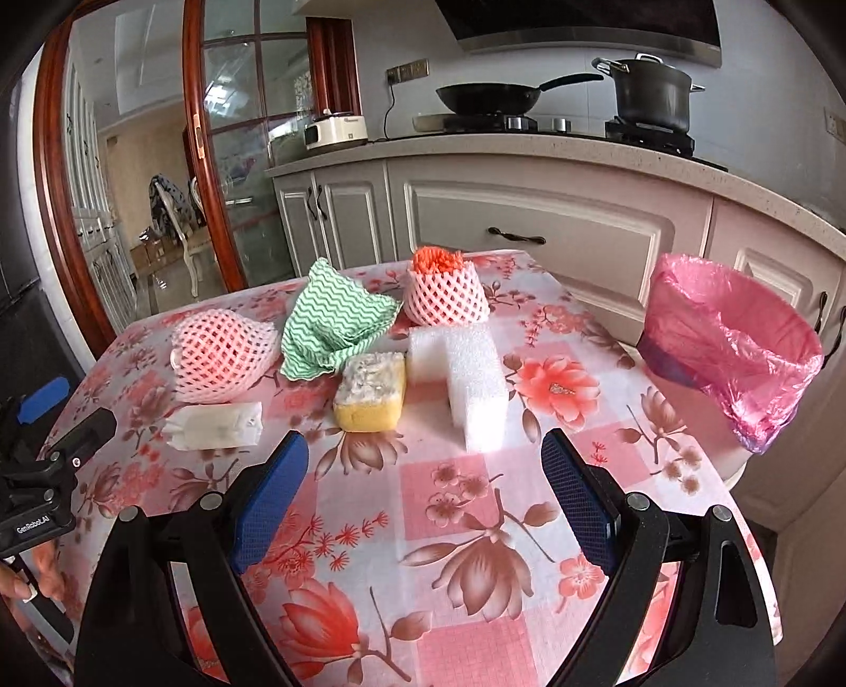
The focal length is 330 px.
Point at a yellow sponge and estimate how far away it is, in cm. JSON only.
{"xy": [368, 399], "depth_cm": 22.8}
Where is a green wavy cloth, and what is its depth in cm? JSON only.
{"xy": [336, 321], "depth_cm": 30.7}
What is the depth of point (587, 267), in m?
0.554
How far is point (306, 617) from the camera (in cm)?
12.8
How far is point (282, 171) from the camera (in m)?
1.077
